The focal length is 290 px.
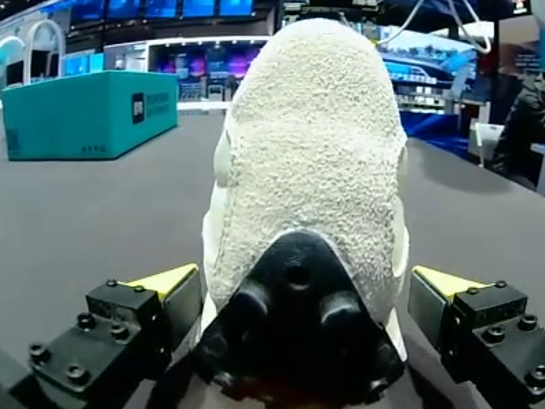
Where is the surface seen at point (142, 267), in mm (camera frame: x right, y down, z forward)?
(-86, 43, 176)

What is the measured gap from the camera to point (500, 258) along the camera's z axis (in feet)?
0.55

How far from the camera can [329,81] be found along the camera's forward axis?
2.56 inches

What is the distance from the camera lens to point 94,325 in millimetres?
61

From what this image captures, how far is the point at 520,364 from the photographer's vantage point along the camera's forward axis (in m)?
0.04

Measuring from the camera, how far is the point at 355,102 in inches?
2.59

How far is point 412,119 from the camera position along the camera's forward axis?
2355mm

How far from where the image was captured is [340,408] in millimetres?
90

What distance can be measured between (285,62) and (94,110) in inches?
17.37

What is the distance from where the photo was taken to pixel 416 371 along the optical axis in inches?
3.95

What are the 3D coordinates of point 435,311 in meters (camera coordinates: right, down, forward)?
(0.050, 0.036, 0.078)

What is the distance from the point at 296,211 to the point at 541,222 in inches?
11.86

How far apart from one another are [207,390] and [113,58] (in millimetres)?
6182

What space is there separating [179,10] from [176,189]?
567.8 cm

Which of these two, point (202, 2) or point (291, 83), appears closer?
point (291, 83)

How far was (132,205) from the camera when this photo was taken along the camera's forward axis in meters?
0.27

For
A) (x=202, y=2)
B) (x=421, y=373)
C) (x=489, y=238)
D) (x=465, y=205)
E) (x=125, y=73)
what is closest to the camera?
(x=421, y=373)

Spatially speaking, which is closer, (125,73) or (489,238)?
(489,238)

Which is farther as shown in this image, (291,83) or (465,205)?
(465,205)

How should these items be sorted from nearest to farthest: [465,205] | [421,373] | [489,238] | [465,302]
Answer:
[465,302], [421,373], [489,238], [465,205]

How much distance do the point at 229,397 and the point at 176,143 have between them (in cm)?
50.1

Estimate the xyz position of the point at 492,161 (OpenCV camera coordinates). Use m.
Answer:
(1.263, -0.215, 1.329)

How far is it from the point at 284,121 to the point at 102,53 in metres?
6.29
